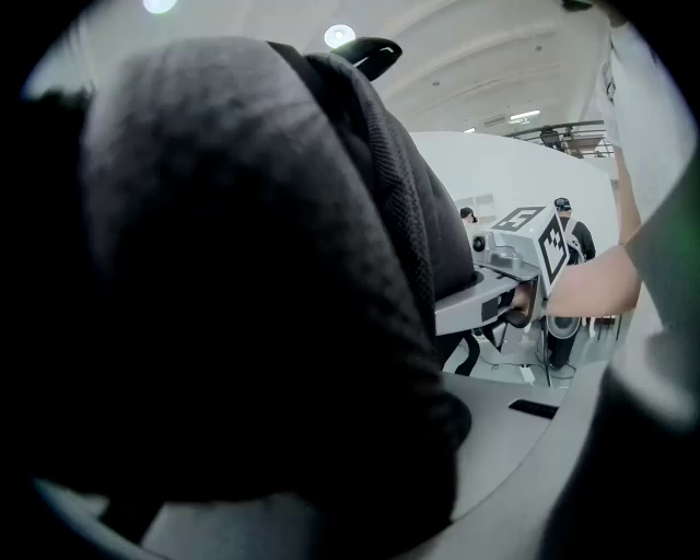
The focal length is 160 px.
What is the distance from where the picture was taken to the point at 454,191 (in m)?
2.262

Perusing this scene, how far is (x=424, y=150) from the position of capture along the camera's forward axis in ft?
8.195

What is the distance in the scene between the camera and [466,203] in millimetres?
2097
